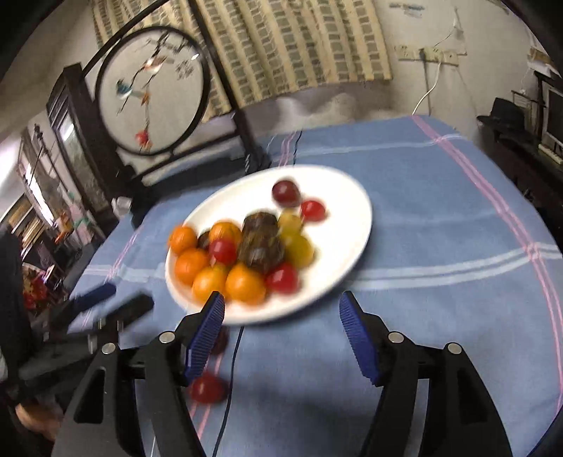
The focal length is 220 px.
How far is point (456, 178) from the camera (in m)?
0.236
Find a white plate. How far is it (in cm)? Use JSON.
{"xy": [339, 238], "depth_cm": 22.8}
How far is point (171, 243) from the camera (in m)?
0.244
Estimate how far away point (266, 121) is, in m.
0.956
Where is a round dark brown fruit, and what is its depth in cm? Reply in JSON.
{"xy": [286, 194], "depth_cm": 27.6}
